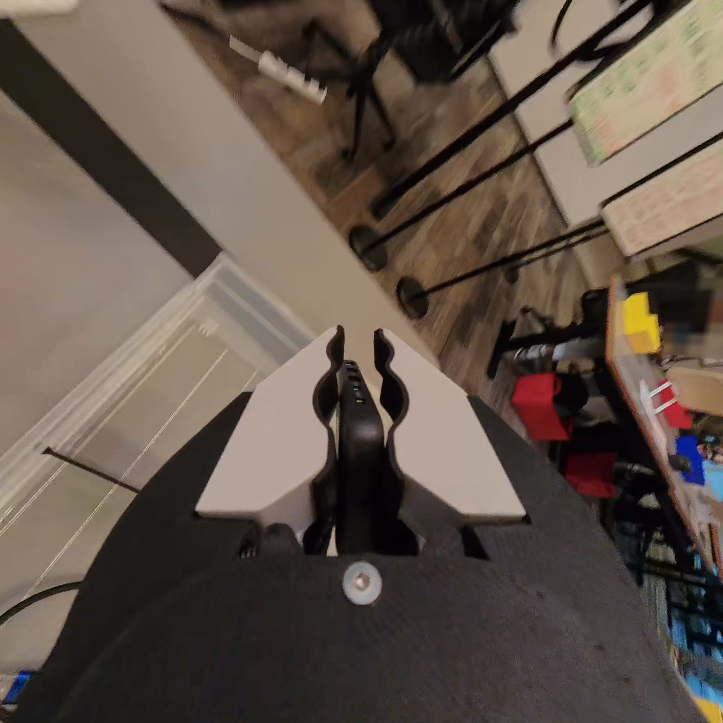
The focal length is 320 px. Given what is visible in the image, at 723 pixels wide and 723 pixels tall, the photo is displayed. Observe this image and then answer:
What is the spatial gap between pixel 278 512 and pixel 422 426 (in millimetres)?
40

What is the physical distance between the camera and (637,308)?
1.85 metres

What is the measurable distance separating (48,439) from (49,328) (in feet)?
0.26

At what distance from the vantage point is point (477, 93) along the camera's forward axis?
9.638 ft

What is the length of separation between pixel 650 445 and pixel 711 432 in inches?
44.21

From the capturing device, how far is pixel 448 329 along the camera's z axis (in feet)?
6.49

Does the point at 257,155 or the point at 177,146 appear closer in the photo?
the point at 177,146

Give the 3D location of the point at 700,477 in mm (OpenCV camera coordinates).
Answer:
(2372, 805, 2247)

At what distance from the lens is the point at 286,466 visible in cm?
7.2

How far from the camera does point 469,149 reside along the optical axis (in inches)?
103.88

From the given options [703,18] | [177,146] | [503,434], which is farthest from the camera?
[703,18]

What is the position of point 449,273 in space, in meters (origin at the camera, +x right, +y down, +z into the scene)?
(0.578, -0.577, 2.103)

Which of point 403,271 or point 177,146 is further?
point 403,271

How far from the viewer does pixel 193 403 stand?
27.8cm

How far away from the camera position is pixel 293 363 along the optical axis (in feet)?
0.35

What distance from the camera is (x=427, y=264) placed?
1.96 metres

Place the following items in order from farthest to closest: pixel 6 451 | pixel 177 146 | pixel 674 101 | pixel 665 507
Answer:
pixel 665 507 > pixel 674 101 > pixel 177 146 > pixel 6 451

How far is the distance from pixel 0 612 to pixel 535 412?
2.51 metres

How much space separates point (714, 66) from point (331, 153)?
1324 mm

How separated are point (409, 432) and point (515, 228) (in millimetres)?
3463

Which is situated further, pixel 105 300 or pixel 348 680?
pixel 105 300

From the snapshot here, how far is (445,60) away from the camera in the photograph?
133.2 centimetres

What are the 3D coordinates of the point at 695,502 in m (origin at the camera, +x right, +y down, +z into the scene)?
(2.477, 1.041, 2.386)
